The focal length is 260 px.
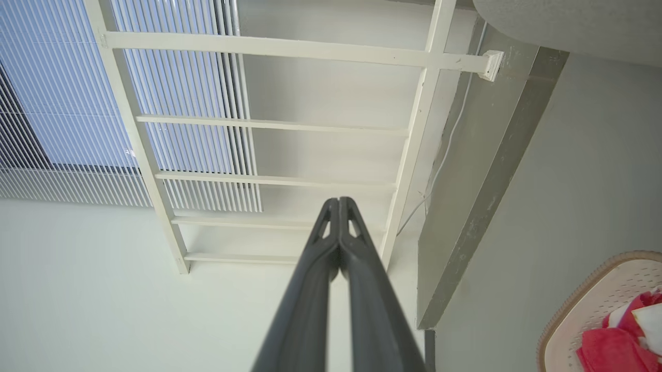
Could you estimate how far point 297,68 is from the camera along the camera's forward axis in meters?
0.884

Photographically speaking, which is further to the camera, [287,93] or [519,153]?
[287,93]

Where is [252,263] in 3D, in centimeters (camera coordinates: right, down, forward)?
(-33.7, 33.6, 108.7)

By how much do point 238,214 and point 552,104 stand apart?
103.9 cm

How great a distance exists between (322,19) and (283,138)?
44.0 cm

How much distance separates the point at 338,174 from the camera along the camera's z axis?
110.6 centimetres

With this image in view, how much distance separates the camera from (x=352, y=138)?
102.1 cm

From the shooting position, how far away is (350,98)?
94.0 cm

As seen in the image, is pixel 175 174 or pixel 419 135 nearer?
pixel 419 135

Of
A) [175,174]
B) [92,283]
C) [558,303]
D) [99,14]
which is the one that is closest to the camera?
[558,303]

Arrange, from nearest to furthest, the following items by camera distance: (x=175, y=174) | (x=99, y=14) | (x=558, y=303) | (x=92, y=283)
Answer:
(x=558, y=303) → (x=99, y=14) → (x=175, y=174) → (x=92, y=283)

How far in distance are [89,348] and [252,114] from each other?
115.2cm

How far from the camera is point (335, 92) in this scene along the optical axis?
3.044 ft

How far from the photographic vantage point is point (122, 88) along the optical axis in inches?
26.64

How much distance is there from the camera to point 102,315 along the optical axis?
1.004 meters

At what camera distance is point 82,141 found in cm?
99.0

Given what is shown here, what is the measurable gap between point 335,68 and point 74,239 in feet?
4.435

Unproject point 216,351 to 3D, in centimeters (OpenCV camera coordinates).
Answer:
(-45.2, 66.1, 99.0)

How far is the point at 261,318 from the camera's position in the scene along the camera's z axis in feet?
3.382

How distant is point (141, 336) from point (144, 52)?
1.065m

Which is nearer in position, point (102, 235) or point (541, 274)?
point (541, 274)

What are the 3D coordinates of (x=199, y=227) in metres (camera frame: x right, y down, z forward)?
(-0.572, 0.185, 1.099)

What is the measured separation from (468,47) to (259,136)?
2.635ft
